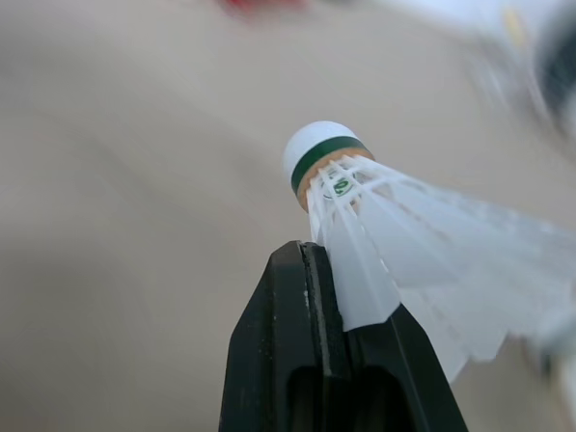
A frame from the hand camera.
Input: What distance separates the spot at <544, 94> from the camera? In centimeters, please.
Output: 33 cm
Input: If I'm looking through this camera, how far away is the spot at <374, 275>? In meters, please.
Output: 0.07 m
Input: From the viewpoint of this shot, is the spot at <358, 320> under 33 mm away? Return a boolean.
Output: false
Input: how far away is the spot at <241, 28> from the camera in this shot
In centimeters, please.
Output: 28 cm
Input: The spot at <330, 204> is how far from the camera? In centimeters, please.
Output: 9 cm
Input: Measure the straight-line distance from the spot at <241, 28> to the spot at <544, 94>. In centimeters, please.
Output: 26 cm
